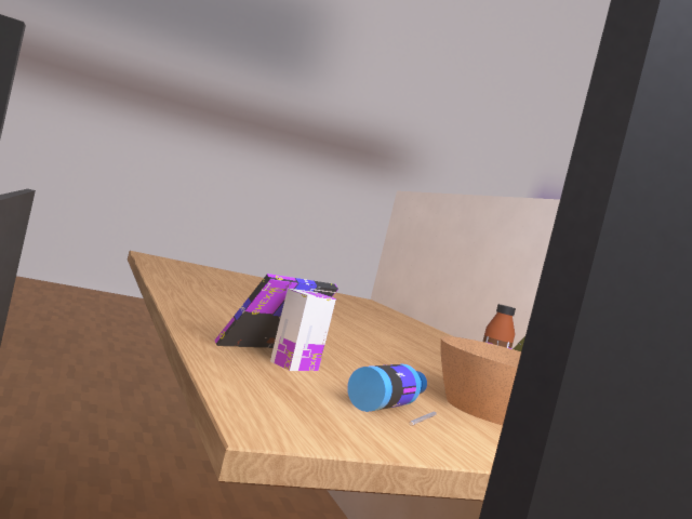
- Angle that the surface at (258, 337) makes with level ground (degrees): 57
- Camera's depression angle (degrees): 2
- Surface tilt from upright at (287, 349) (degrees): 0
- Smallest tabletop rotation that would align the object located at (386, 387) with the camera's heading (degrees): 34
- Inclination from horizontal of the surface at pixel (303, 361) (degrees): 90
